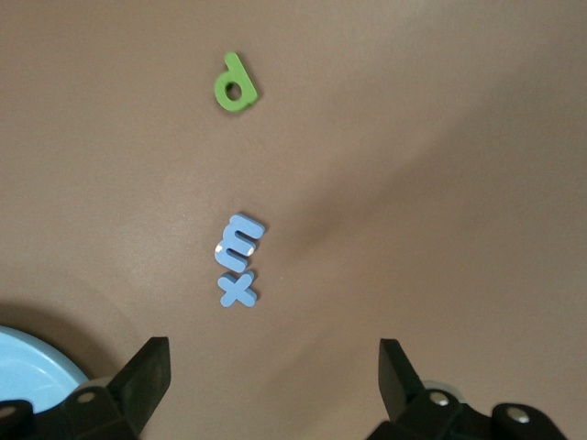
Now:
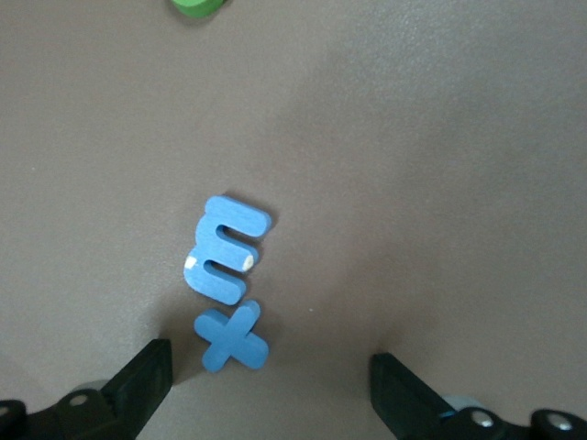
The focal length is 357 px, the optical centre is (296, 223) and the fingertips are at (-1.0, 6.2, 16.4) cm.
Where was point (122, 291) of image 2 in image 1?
[177, 258]
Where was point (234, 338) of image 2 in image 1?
[238, 290]
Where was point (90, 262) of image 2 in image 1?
[156, 240]
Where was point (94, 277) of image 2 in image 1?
[160, 249]
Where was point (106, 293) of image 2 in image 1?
[167, 259]
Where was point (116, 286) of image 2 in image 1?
[173, 255]
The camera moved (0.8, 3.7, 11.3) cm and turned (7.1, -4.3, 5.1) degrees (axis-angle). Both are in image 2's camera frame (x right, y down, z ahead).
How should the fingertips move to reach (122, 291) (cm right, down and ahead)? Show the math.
Same point in image 1: (177, 258)
Lens distortion: small
Corrected for the turn = (177, 258) rotated by (-7.1, 4.3, -5.1) degrees = (209, 312)
Parallax in x = 209 - 122 = 87 px
Pixels from centre = 209 - 296 = -87 px
Depth = (focal length * move right - pixels from centre * move ahead) / parallax = (357 * 0.8 - (-87) * 11.3) / 87 = (285.6 - (-983.1)) / 87 = 1268.7 / 87 = 14.6 cm
Right of the camera = (x - centre x) * depth / focal length = (122 - 296) * 14.6 / 357 = -7.1 cm
Down from the camera = (y - centre y) * depth / focal length = (291 - 223) * 14.6 / 357 = 2.8 cm
Offset = (right, down, depth) - fingertips = (-7.1, 2.8, 14.6) - (-1.0, 6.2, 16.4) = (-6.1, -3.4, -1.8) cm
Between the fingers? no
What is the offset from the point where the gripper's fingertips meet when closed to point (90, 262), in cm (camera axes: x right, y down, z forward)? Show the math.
Same point in image 1: (156, 240)
Lens distortion: small
Corrected for the turn = (156, 240) rotated by (-7.1, 4.3, -5.1) degrees = (188, 295)
Parallax in x = 188 - 90 = 98 px
Pixels from centre = 188 - 296 = -108 px
Depth = (focal length * move right - pixels from centre * move ahead) / parallax = (357 * 0.8 - (-108) * 11.3) / 98 = (285.6 - (-1220.4)) / 98 = 1506 / 98 = 15.4 cm
Right of the camera = (x - centre x) * depth / focal length = (90 - 296) * 15.4 / 357 = -8.9 cm
Down from the camera = (y - centre y) * depth / focal length = (262 - 223) * 15.4 / 357 = 1.7 cm
Offset = (right, down, depth) - fingertips = (-8.9, 1.7, 15.4) - (-1.0, 6.2, 16.4) = (-7.9, -4.5, -1.0) cm
Between the fingers? no
